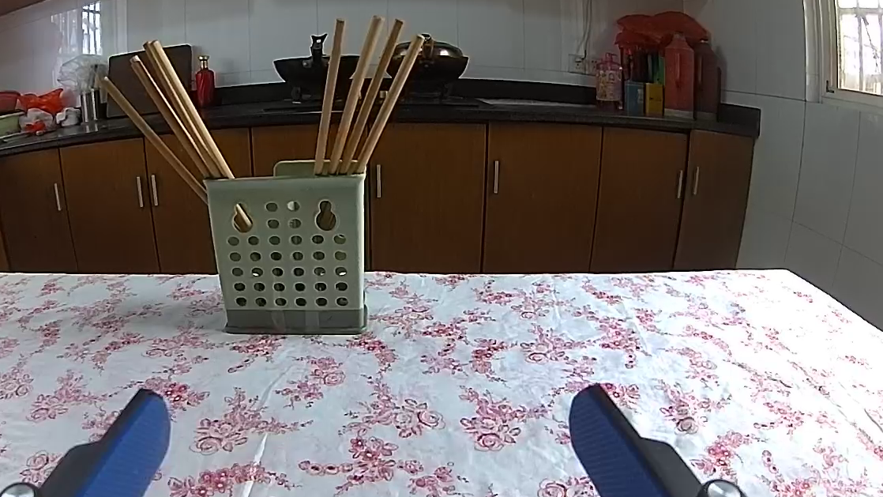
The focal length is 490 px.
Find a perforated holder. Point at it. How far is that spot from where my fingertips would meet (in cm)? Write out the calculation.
Where the fingertips would meet: at (374, 393), depth: about 12.9 cm
Perforated holder: at (291, 273), depth: about 40.3 cm
Ahead = object depth - fingertip depth = 40.3 - 12.9 = 27.4 cm
Right of the fingertips: about -6.7 cm
Down from the fingertips: about -2.5 cm
Straight-line distance = sqrt(ahead^2 + right^2 + down^2) = sqrt(27.4^2 + (-6.7)^2 + (-2.5)^2) = 28.3 cm
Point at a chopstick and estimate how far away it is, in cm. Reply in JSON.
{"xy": [379, 77], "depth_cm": 31.6}
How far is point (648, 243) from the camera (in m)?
1.58
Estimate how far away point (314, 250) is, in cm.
39.4
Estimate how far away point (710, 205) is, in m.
1.52
